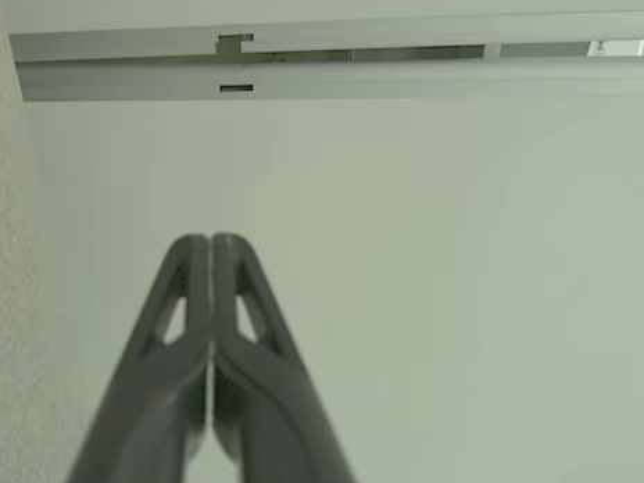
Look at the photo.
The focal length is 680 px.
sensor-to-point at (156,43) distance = 25.5 in
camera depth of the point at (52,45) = 25.0 in
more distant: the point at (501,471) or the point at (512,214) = The point at (501,471)
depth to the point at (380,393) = 37.0 in
